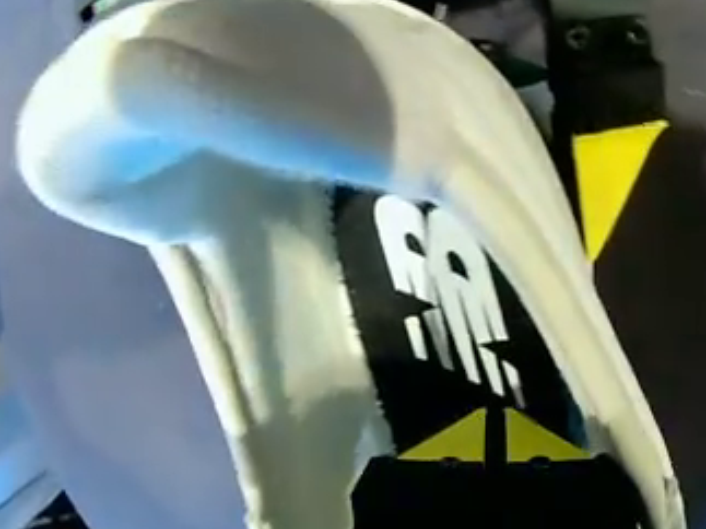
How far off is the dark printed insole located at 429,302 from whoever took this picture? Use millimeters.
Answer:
115 millimeters
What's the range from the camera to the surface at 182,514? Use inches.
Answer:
10.3 inches
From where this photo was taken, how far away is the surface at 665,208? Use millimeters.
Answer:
115 millimeters
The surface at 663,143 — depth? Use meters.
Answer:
0.111 meters
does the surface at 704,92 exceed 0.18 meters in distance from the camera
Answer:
nope
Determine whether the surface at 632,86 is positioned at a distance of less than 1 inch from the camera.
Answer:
nope
